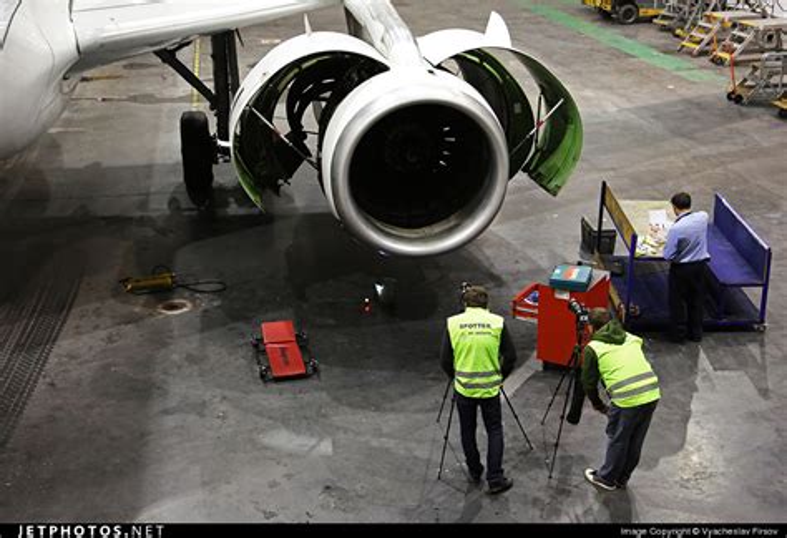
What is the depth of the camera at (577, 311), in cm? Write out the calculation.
Opposite edges: (570, 298), (587, 323)
Real size: about 21.8 cm
Size in the image = sqrt((587 - 570)^2 + (323 - 298)^2) = 30 px
Focal length: about 1070 px
Depth = focal length * real size / size in the image = 1070 * 21.8 / 30 = 777.5 cm
